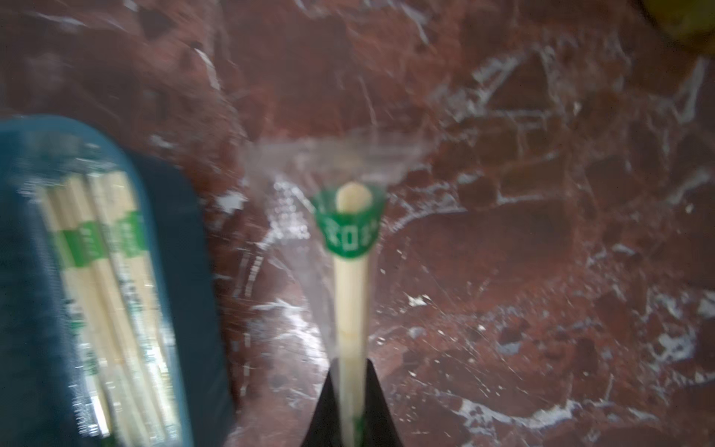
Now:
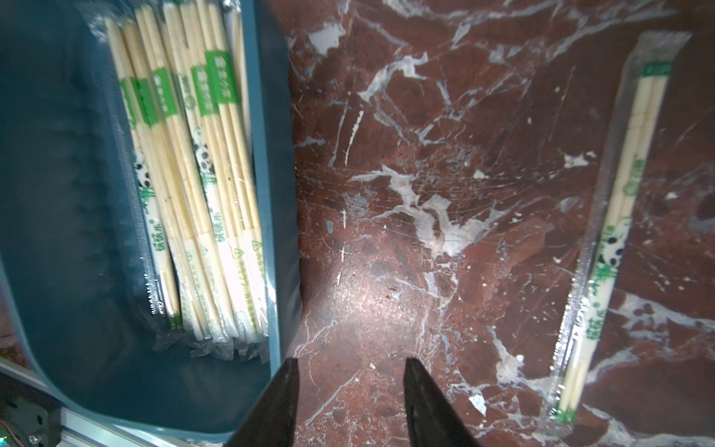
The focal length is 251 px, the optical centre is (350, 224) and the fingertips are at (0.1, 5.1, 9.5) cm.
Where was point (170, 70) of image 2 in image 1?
[97, 222]
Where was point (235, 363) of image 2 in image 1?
out of view
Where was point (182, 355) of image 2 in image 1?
out of view
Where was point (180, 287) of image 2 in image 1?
[112, 408]
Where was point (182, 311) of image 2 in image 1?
[115, 431]
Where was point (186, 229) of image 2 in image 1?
[114, 355]
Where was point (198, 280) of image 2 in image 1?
[128, 401]
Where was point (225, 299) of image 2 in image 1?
[156, 416]
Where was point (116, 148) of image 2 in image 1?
[46, 286]
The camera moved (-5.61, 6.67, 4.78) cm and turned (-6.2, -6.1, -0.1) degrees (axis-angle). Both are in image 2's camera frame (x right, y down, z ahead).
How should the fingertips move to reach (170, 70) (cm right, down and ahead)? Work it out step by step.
Match in image 1: (97, 222)
Lens distortion: small, but non-square pixels can throw off triangulation
Depth ≈ 15.9 cm
Right of the camera ≈ -11.4 cm
Down from the camera ≈ -9.1 cm
From the fingertips = (right, down, depth) - fingertips = (-11.4, -9.1, 15.9) - (0.1, 5.1, 9.5) = (-11.5, -14.2, 6.4) cm
Would the fingertips close on that exact spot? no
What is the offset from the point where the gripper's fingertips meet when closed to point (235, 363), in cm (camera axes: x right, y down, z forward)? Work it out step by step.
Match in image 1: out of view, so can't triangulate
Depth ≈ 18.4 cm
Right of the camera ≈ -8.4 cm
Down from the camera ≈ 9.5 cm
From the fingertips = (right, down, depth) - fingertips = (-8.4, 9.5, 18.4) - (0.1, 5.1, 9.5) = (-8.5, 4.4, 8.9) cm
Would the fingertips close on that exact spot? no
